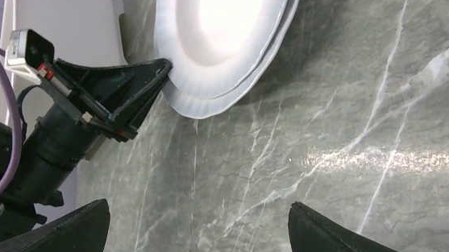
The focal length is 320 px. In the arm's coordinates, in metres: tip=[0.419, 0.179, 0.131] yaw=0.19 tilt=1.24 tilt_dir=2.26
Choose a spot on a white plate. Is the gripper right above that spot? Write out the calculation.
White plate: at (216, 23)
Going straight down, the gripper lands at: (341, 206)
Error right in the picture ≈ -0.105 m
Error up in the picture ≈ 0.173 m
Picture right, in the arm's axes = (cos(yaw), sin(yaw)) = (cos(0.19), sin(0.19)) = (0.982, 0.189)
Picture up, in the arm's axes = (-sin(yaw), cos(yaw)) = (-0.189, 0.982)
Move = error right · picture right + error up · picture up = -0.105 · (0.982, 0.189) + 0.173 · (-0.189, 0.982) = (-0.136, 0.150) m
Goal = tip + move = (0.419, 0.179) + (-0.136, 0.150) = (0.283, 0.329) m
Distance to move = √((-0.136)² + 0.150²) = 0.202 m
Lined up (within 0.02 m)? 0.202 ≥ 0.02, so no
